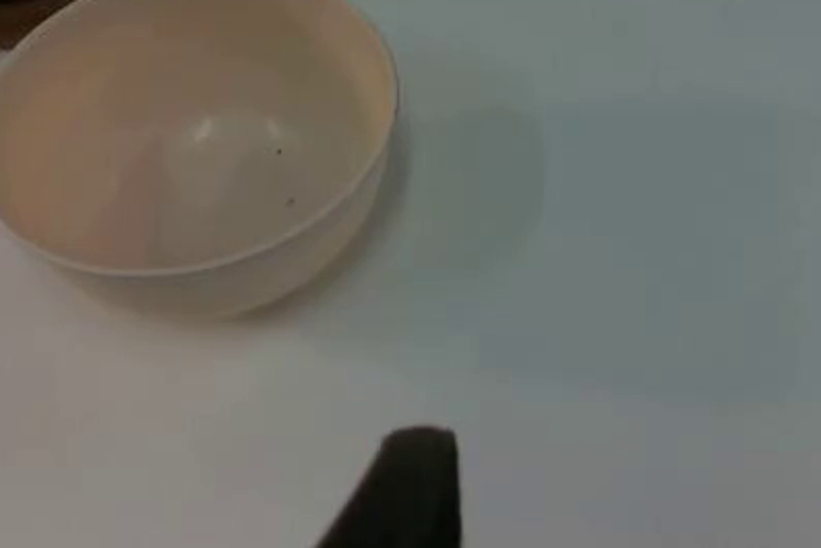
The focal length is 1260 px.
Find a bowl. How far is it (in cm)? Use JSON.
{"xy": [180, 139], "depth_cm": 50.9}
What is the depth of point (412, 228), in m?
0.485
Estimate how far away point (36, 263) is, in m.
0.482
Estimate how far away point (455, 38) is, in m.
0.552
